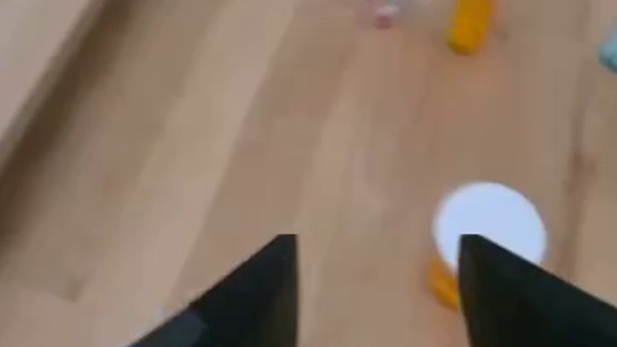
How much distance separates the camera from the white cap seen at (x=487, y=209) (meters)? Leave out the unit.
0.23

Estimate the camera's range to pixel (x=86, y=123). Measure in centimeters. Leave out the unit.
33

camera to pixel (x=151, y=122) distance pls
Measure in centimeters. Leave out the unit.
33

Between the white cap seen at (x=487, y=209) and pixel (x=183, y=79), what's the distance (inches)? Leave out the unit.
8

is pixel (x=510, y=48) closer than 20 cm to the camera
no

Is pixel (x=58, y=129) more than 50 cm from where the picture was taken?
no

